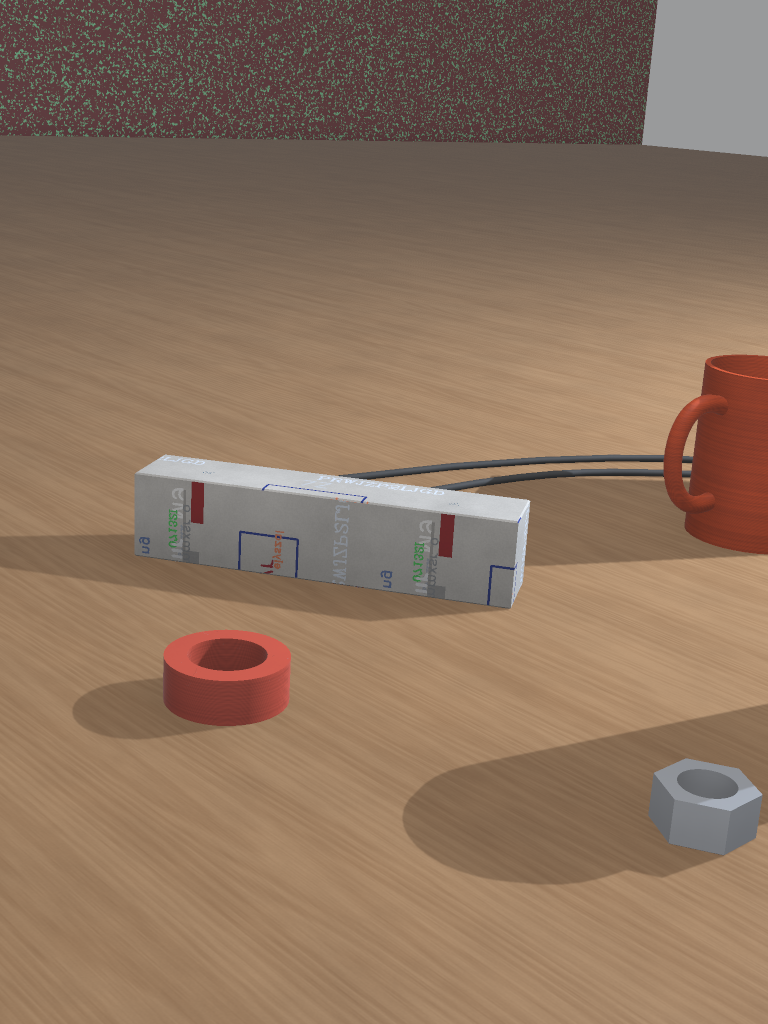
For the nut at (701, 815) and the box at (332, 529), which is farther from the camera? Reply in plain English.
Answer: That would be the box.
For the surface at (488, 313) and the surface at (233, 545), which is farther from the camera? Reply in plain English.
Answer: That would be the surface at (488, 313).
For the surface at (8, 350) and the surface at (280, 881), which is farther from the camera? Reply in plain English.
Answer: That would be the surface at (8, 350).
Compute the depth of the surface at (728, 615) in camera coordinates. (in millimetres) Reply in plain English.
Answer: Around 678 mm.
Depth to the surface at (350, 502), please. (in millimetres) Reply in plain English.
Answer: 674 mm from the camera.
The surface at (13, 568) — depth (millimetres)? Reply in plain English.
Answer: About 685 mm.
